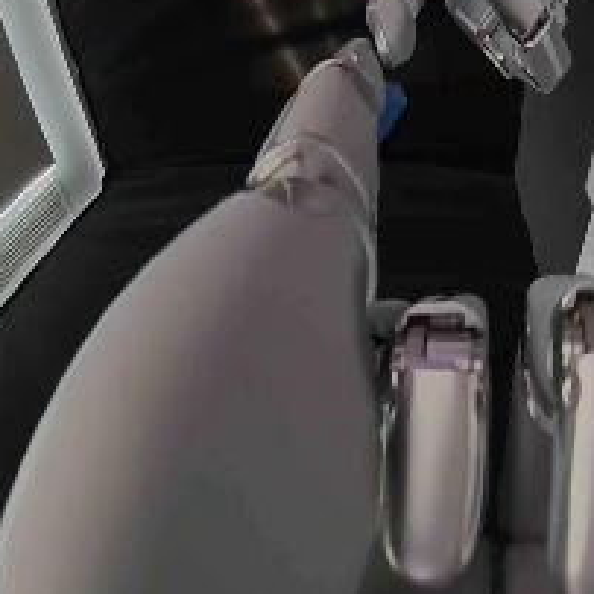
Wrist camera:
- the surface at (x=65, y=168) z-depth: 145.9 centimeters
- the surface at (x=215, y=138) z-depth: 142.8 centimeters
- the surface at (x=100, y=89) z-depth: 140.1 centimeters
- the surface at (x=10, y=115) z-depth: 118.1 centimeters
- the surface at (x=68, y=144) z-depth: 143.7 centimeters
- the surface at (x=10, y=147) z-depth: 121.3 centimeters
